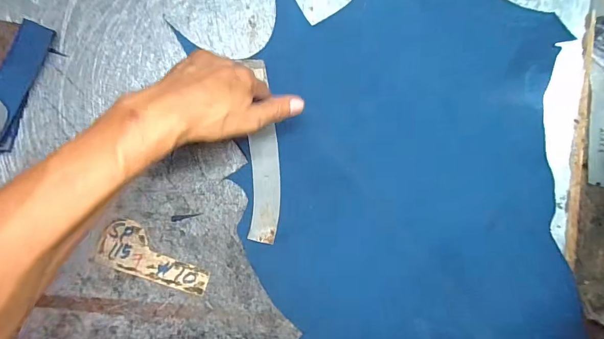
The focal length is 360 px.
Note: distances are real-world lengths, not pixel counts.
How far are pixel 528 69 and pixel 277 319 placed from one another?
1.432 ft

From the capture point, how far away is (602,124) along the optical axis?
0.491 metres

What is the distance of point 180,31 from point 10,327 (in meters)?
0.319

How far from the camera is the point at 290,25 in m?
0.423

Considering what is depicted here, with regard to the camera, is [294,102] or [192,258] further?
[192,258]

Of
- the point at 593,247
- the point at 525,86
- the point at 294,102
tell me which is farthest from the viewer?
the point at 593,247

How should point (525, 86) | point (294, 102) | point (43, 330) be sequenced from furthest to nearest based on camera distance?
point (525, 86) → point (43, 330) → point (294, 102)

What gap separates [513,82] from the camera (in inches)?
17.74

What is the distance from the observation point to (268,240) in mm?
419

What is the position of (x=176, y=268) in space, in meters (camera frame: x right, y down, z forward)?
(-0.145, 0.114, 0.417)

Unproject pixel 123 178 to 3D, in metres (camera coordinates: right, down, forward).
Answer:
(-0.120, 0.006, 0.244)

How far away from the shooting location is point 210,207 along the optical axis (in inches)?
16.54

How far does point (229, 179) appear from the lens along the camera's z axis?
42.1 centimetres

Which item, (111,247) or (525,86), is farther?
(525,86)

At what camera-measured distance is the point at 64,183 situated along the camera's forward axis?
23.0cm

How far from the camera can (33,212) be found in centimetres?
21.9

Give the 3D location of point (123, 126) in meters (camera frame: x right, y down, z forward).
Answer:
(-0.124, -0.030, 0.251)

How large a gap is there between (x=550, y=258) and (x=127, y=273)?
507 millimetres

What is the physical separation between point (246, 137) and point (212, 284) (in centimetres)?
17.7

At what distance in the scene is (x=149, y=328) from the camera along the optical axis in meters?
0.414

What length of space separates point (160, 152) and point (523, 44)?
451 millimetres

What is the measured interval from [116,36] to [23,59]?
9.8cm

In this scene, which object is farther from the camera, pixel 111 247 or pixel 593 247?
pixel 593 247
